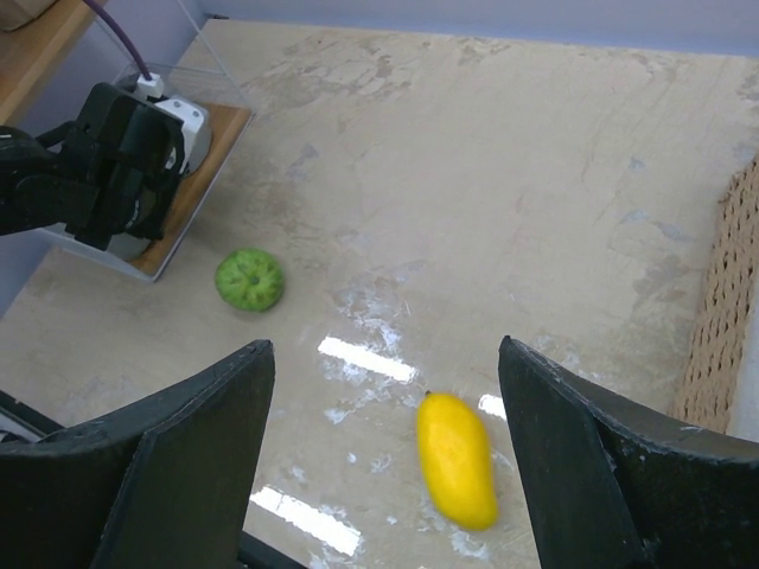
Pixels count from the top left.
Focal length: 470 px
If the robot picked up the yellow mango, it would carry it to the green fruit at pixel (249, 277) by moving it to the left in the frame.
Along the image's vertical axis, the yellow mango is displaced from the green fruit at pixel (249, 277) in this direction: down.
